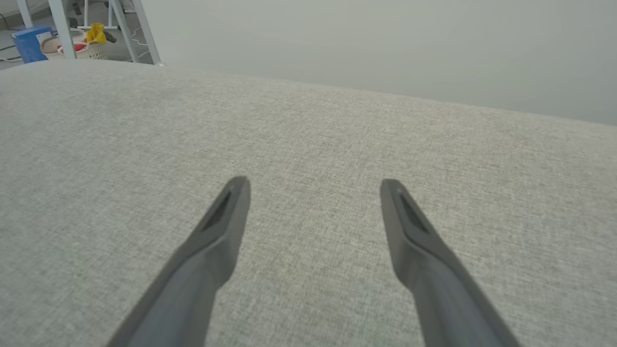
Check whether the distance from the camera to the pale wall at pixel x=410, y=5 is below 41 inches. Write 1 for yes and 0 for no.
1
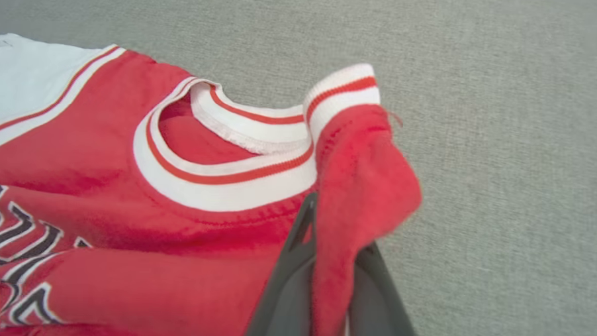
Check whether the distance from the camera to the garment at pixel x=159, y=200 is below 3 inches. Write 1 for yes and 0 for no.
0
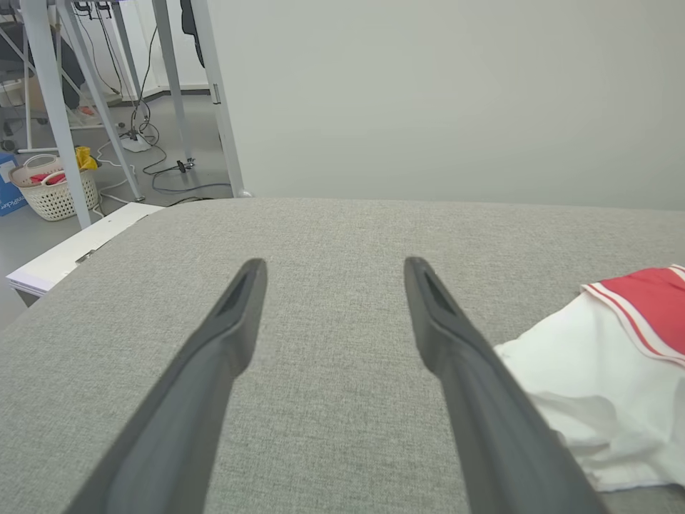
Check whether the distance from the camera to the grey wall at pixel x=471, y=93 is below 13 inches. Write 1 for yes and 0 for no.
0
